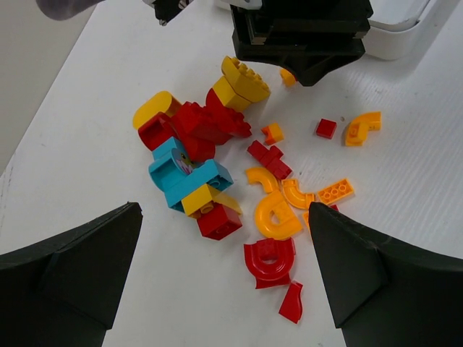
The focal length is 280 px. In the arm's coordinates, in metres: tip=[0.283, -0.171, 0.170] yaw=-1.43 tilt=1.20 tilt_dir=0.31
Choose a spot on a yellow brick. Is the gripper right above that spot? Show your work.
Yellow brick: at (247, 82)
Where the gripper would land: (290, 229)
Offset right in the picture ≈ -0.024 m
Offset up in the picture ≈ 0.148 m
Picture right, in the arm's axes = (cos(yaw), sin(yaw)) = (cos(-1.43), sin(-1.43)) = (0.140, -0.990)
Picture up, in the arm's axes = (-sin(yaw), cos(yaw)) = (0.990, 0.140)
Move = offset right · picture right + offset up · picture up = -0.024 · (0.140, -0.990) + 0.148 · (0.990, 0.140) = (0.143, 0.044) m
Goal = tip + move = (0.283, -0.171) + (0.143, 0.044) = (0.426, -0.127) m
Length of the move = √(0.143² + 0.044²) = 0.150 m
Lined up (within 0.02 m)? 0.150 ≥ 0.02, so no
